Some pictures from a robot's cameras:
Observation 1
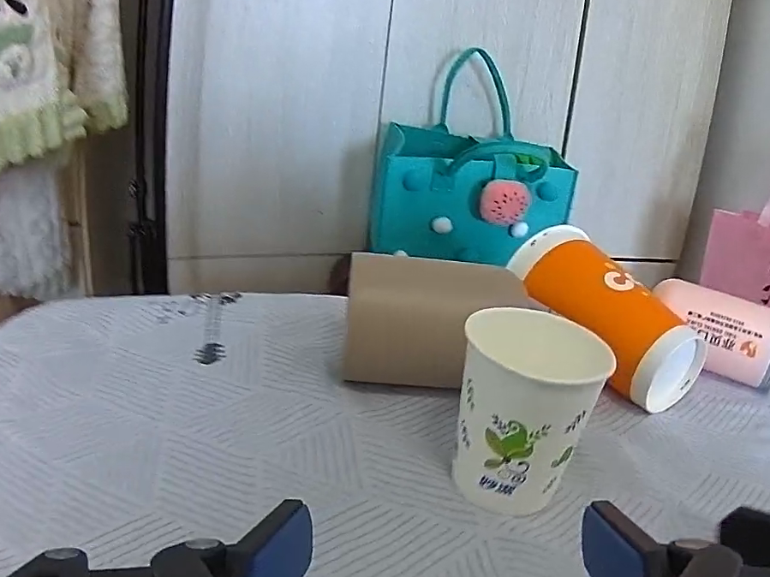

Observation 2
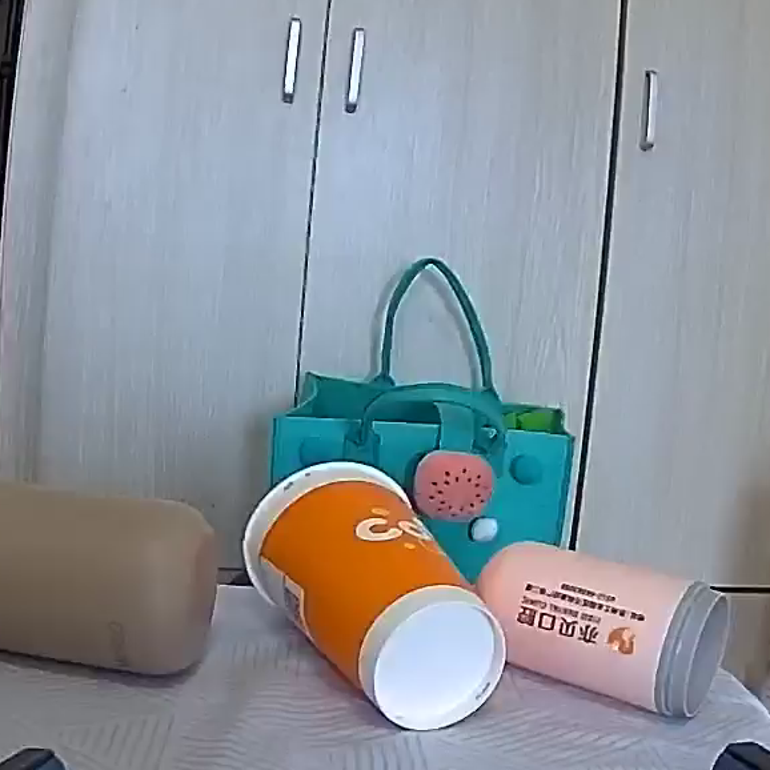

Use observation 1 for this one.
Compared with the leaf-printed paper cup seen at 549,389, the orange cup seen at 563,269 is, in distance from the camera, farther.
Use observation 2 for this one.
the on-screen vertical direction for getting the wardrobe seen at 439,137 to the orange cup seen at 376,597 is down
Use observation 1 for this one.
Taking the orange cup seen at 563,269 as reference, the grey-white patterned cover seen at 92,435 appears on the left side in the photo.
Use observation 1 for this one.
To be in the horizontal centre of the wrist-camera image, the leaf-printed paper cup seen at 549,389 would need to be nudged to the left.
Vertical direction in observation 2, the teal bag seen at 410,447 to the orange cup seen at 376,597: down.
